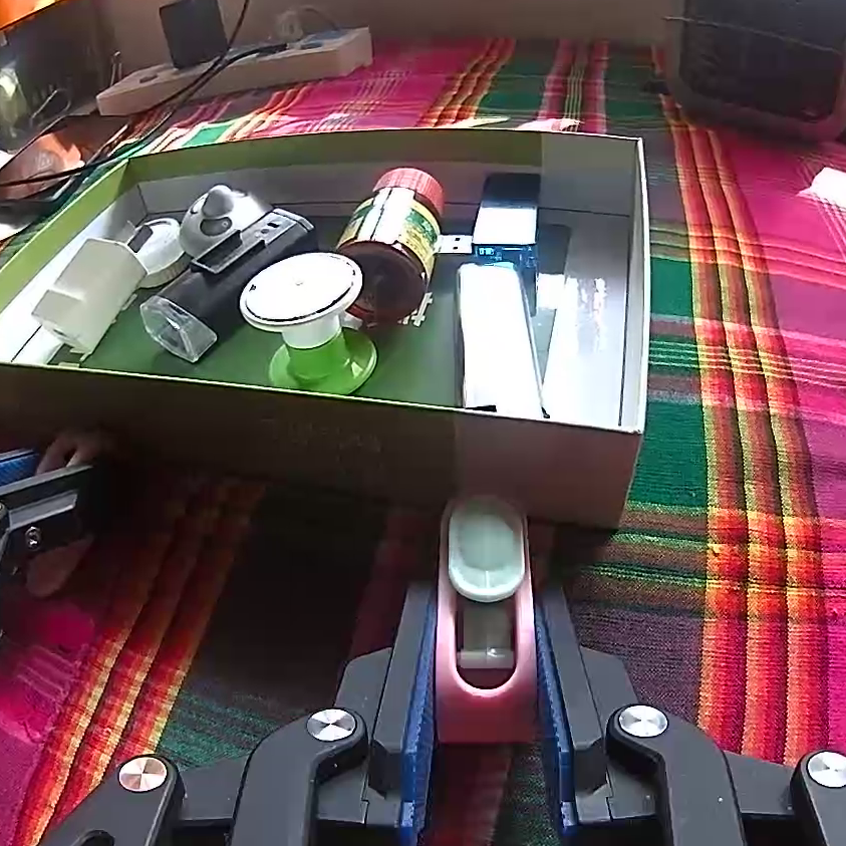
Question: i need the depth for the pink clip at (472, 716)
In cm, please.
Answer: I'd estimate 9.9 cm.

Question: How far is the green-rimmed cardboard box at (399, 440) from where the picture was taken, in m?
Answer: The green-rimmed cardboard box at (399, 440) sits about 0.134 m away.

